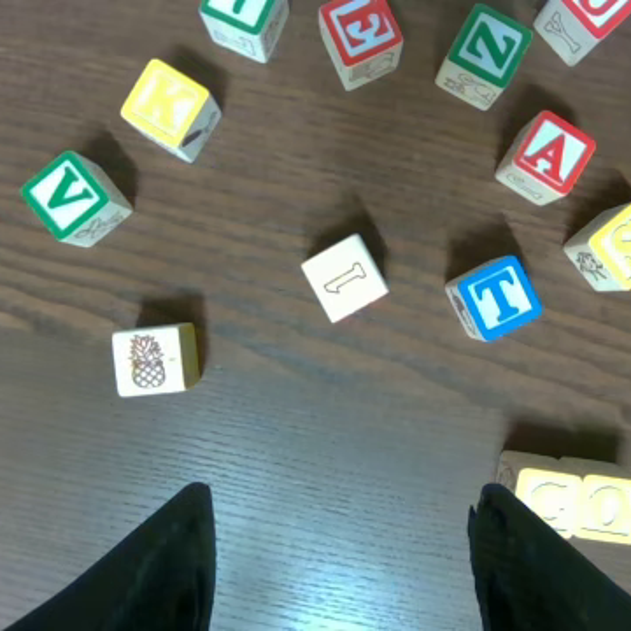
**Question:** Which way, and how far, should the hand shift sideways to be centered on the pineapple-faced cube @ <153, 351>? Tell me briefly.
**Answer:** 8.2 cm left.

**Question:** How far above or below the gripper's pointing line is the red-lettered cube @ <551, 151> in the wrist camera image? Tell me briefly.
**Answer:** Approximately 2.6 cm up.

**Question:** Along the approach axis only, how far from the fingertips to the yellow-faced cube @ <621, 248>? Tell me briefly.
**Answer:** The yellow-faced cube @ <621, 248> is 17.3 cm ahead.

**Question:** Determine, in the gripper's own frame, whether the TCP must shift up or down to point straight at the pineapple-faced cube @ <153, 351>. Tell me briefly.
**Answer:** Move the gripper down.

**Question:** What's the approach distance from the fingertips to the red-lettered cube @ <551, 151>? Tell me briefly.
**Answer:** About 19.1 cm, forward only.

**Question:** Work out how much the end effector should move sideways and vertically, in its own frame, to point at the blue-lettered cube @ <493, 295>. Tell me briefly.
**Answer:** Shift 7.0 cm right and 3.2 cm down.

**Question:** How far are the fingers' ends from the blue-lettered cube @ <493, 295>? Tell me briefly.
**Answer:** About 18.1 cm from the blue-lettered cube @ <493, 295>.

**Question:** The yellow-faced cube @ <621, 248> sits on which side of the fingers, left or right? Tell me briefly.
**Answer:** Pretty sure it's right.

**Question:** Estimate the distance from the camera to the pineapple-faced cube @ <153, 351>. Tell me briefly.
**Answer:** Around 25.5 cm.

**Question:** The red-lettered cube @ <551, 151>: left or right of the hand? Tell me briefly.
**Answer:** From what I can see, right.

